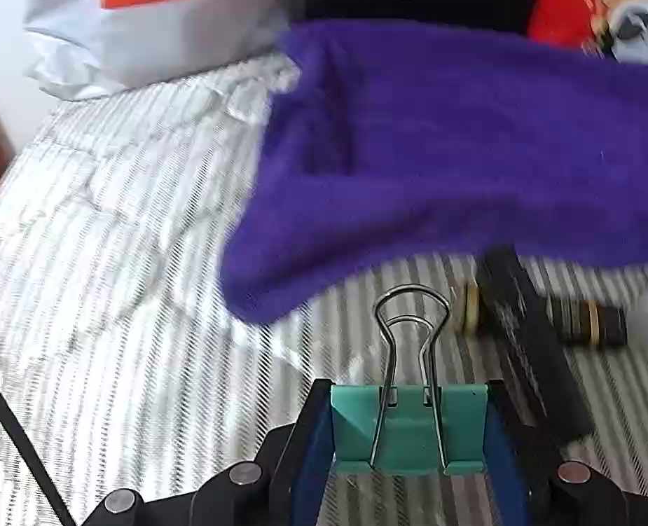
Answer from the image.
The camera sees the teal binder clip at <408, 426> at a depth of 4.1 inches.
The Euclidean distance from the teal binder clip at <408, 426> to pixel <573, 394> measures 2.6 inches.
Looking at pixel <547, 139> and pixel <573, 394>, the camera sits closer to pixel <573, 394>.
